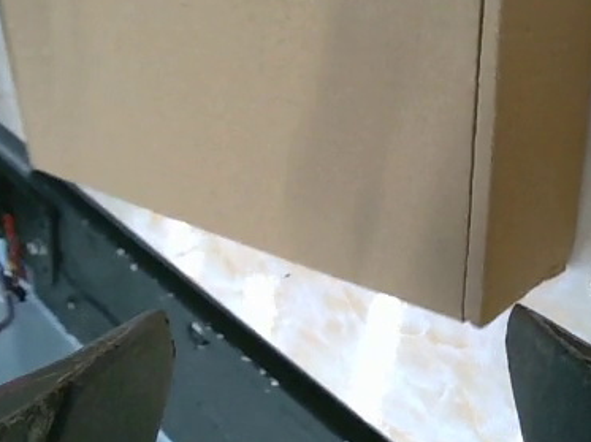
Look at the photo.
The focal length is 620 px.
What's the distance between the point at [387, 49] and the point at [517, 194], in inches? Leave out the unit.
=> 2.0
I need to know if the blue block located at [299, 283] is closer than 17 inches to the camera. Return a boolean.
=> not in this picture
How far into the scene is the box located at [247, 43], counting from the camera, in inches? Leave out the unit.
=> 7.5
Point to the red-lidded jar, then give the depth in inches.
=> not in the image
